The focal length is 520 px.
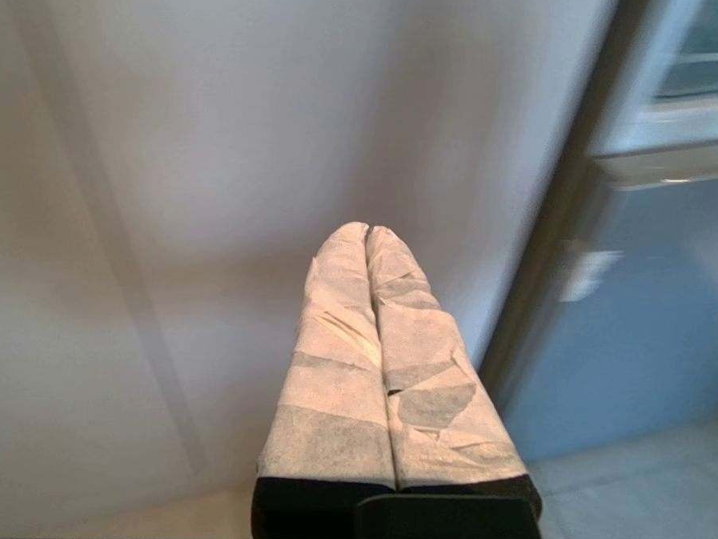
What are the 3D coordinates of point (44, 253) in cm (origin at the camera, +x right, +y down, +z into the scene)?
(-35.4, -1.8, 56.3)

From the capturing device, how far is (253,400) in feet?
2.981

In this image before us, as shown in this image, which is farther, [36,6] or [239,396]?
[239,396]

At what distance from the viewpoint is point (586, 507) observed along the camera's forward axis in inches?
44.53

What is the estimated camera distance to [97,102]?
0.461 metres

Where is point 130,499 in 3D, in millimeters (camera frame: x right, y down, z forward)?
(-484, 486, 1072)

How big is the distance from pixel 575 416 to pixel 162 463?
81.8 cm

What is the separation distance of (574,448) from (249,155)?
1032 millimetres

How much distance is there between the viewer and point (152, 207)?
1.832 ft

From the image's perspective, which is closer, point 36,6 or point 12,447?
point 36,6

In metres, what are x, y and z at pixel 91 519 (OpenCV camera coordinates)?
(-0.550, 0.513, 1.033)

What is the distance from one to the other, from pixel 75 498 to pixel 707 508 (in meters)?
1.311

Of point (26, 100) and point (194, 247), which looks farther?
point (194, 247)

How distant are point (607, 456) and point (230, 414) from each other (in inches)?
33.45

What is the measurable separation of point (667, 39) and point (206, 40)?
45.9 cm

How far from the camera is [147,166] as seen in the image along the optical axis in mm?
521

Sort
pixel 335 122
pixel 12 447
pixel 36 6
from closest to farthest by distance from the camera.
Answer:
1. pixel 36 6
2. pixel 335 122
3. pixel 12 447

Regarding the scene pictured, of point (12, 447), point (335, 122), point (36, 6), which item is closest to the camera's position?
point (36, 6)

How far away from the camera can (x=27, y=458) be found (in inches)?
34.20

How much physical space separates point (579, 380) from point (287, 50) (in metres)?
0.758

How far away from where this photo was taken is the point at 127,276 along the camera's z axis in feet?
2.040

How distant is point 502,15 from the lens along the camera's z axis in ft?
1.661

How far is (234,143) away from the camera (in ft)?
1.736
